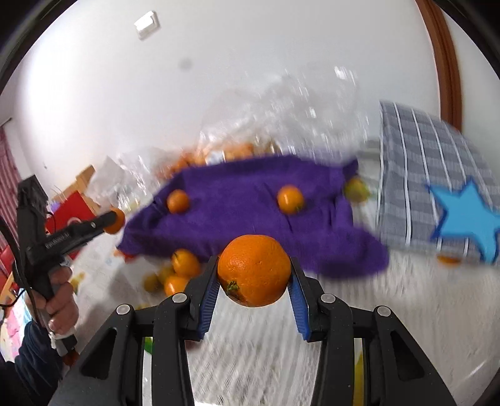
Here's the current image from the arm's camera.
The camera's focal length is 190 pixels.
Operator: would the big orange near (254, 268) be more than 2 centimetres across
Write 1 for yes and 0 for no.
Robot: 1
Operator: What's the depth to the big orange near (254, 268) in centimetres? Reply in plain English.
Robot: Looks like 9.5 centimetres.
